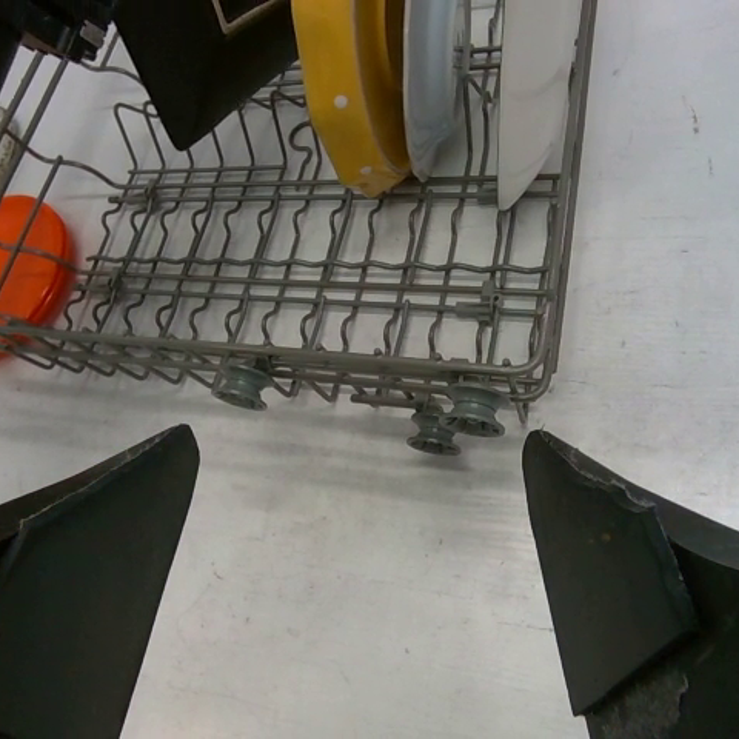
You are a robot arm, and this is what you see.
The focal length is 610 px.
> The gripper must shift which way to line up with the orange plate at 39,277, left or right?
left
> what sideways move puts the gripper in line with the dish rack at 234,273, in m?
left by 0.104 m
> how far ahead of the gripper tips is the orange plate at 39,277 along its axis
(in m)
0.276 m
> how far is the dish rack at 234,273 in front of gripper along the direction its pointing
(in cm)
25.4 cm
